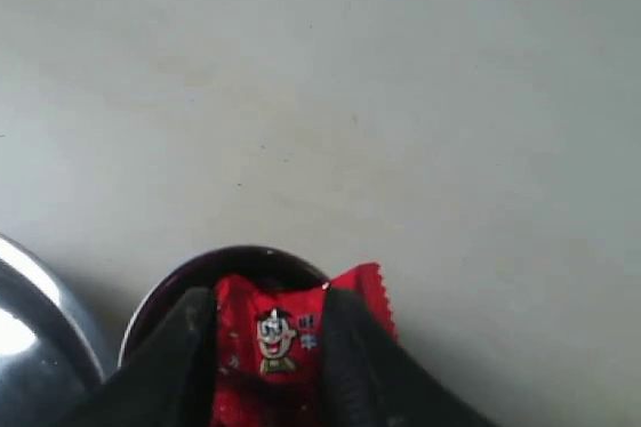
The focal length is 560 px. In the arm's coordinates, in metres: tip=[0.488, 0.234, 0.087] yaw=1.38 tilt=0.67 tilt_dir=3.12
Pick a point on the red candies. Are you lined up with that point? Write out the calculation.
Red candies: at (278, 338)
Spot straight below the gripper: (277, 330)
Error right in the picture ~ -0.001 m
Error up in the picture ~ -0.002 m
Picture right, in the arm's axes = (cos(yaw), sin(yaw)) = (cos(1.38), sin(1.38)) = (0.190, 0.982)
Picture up, in the arm's axes = (-sin(yaw), cos(yaw)) = (-0.982, 0.190)
Move = error right * picture right + error up * picture up = -0.001 * (0.190, 0.982) + (-0.002) * (-0.982, 0.190) = (0.002, -0.001) m
New position = tip + move = (0.488, 0.234) + (0.002, -0.001) = (0.490, 0.233) m
Distance to move = sqrt(0.002**2 + (-0.001)**2) = 0.002 m
Lined up (within 0.02 m)? 0.002 < 0.02, so yes
